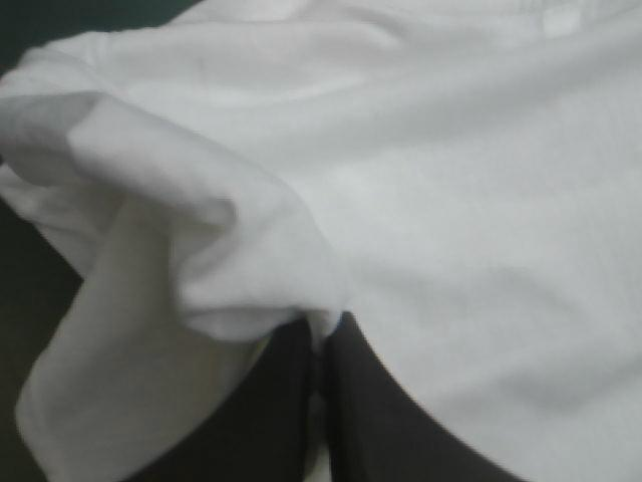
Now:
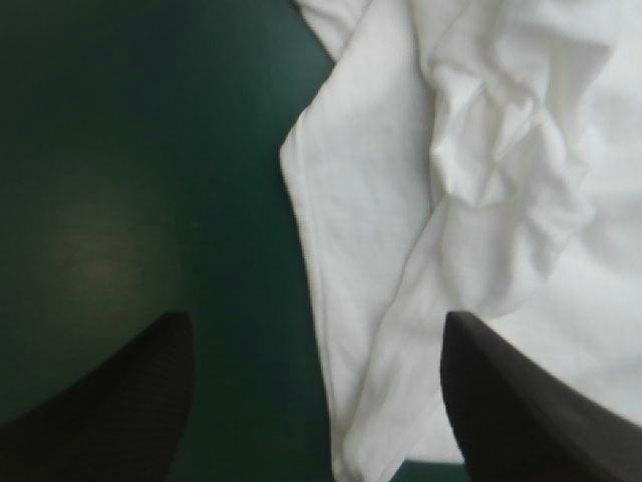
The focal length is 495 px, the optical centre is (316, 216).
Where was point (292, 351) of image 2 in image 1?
out of view
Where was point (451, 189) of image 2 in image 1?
hidden
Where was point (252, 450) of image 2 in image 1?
out of view
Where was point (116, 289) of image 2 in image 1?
out of view
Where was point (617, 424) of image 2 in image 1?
on the gripper
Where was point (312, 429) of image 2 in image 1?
out of view
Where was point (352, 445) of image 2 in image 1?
out of view
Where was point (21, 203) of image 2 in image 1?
out of view
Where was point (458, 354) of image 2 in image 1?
on the gripper
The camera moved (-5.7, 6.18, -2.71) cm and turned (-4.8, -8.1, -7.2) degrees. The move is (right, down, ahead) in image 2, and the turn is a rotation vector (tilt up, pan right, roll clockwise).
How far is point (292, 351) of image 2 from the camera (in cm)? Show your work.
In image 1: out of view, so can't triangulate
Estimated depth: about 22.5 cm
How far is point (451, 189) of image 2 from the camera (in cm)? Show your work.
In image 1: hidden, so can't triangulate
Estimated depth: about 19.5 cm
